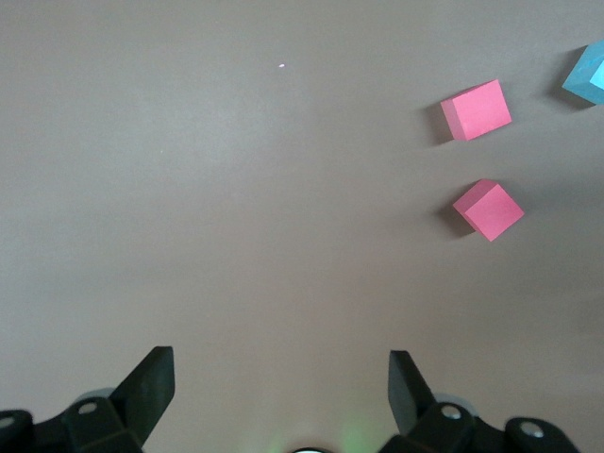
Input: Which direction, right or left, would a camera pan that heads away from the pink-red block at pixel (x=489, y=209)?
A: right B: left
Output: B
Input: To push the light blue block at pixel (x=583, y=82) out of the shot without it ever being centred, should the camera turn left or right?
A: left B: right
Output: A
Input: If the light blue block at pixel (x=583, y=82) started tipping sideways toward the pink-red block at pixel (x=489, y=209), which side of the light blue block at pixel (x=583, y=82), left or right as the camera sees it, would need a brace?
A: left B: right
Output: A
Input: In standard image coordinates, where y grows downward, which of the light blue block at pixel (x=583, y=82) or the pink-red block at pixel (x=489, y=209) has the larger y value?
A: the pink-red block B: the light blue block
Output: A
